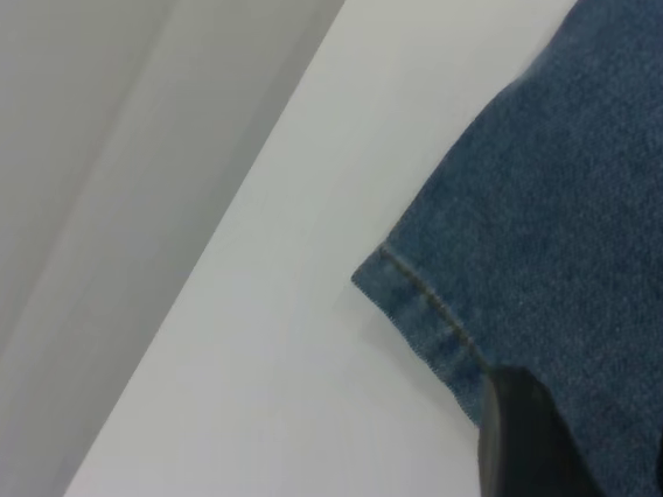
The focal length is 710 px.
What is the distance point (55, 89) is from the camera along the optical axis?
0.309m

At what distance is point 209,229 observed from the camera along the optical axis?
1.028 ft

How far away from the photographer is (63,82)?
0.309 meters

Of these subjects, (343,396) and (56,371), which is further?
(56,371)

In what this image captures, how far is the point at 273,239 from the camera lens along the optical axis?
287 millimetres

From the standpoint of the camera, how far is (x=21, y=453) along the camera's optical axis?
34.0 centimetres

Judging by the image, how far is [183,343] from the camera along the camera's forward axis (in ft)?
0.987

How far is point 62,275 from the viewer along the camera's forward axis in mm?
347

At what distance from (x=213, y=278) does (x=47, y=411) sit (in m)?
0.112

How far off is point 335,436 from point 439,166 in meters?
0.101

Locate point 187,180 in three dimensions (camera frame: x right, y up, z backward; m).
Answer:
(-0.065, 0.031, -0.326)

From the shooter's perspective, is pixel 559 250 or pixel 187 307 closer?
pixel 559 250

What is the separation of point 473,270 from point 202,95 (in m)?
0.163

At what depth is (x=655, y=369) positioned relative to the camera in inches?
7.56

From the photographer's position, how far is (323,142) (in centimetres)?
28.4

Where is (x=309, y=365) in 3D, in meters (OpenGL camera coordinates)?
(-0.008, -0.043, -0.263)

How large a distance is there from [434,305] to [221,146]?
138mm

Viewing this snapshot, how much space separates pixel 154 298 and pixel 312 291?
0.291 ft

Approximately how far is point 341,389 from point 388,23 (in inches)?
5.57

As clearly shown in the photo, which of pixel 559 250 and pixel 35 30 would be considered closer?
pixel 559 250

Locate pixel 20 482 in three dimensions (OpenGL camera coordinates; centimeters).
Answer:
(-14.6, -11.0, -33.7)
